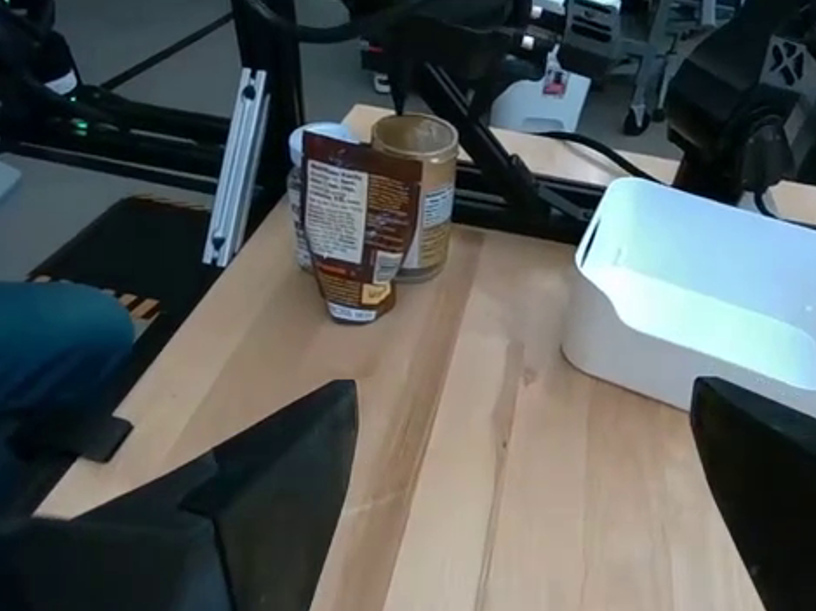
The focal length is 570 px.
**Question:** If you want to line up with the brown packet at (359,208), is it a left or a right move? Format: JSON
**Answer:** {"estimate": "left"}

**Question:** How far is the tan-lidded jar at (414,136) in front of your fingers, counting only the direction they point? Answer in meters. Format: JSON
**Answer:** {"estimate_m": 0.296}

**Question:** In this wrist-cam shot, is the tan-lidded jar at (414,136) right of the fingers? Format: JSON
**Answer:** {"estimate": false}

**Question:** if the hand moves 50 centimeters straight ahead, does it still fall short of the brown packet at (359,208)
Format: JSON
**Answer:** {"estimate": false}

